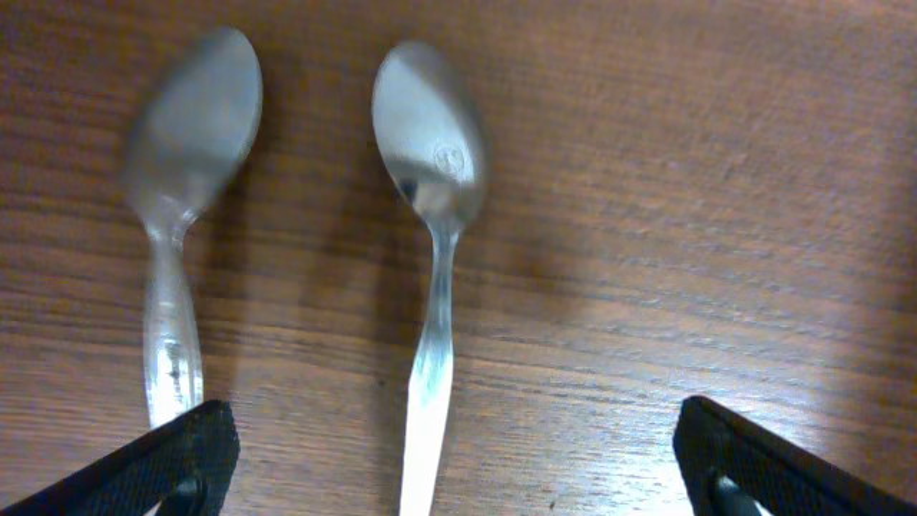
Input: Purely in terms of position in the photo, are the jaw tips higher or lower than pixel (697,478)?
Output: higher
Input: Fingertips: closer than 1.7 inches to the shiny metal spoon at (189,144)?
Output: nope
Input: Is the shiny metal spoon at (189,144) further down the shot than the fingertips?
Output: nope
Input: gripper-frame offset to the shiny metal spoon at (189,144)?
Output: 2.1 inches to the left / 2.0 inches up / 0.9 inches forward
